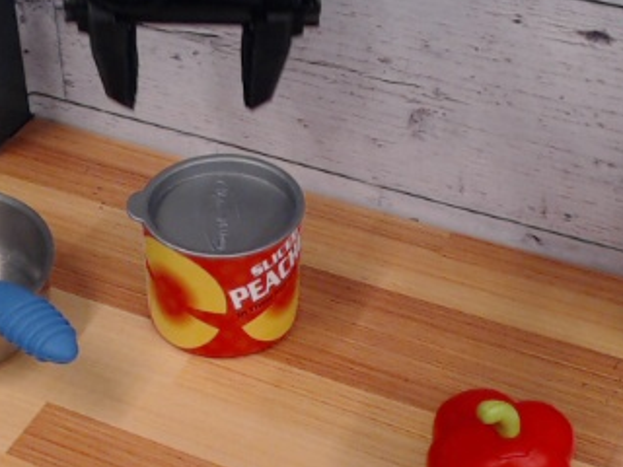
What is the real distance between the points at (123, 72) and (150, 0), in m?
0.032
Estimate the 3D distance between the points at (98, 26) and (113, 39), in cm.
0.9
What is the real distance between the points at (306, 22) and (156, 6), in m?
0.060
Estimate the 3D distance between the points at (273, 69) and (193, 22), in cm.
3.7
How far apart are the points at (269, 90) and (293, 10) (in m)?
0.038
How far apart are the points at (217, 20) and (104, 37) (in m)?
0.045
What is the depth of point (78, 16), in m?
0.467
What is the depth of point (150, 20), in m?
0.470
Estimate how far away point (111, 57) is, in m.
0.474
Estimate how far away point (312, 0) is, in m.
0.467
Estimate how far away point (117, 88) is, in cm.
49.1
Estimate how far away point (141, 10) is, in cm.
46.5
